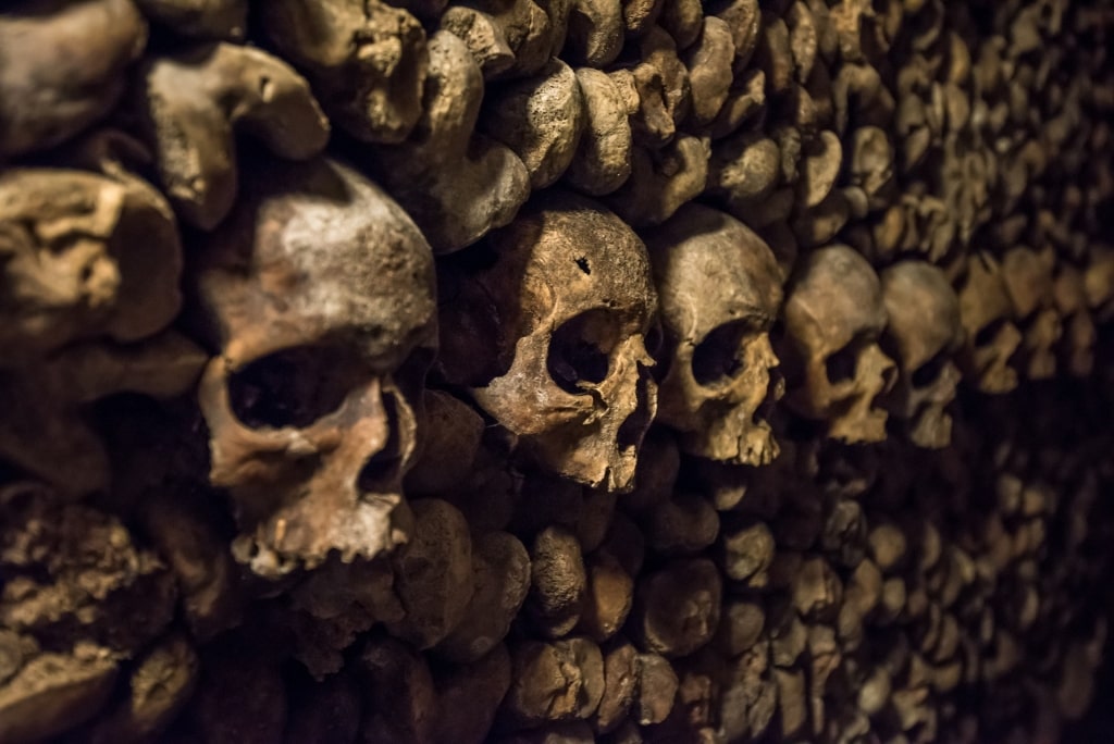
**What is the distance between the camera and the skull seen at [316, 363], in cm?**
68.7 cm.

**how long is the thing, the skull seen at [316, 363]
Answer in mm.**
170 mm.

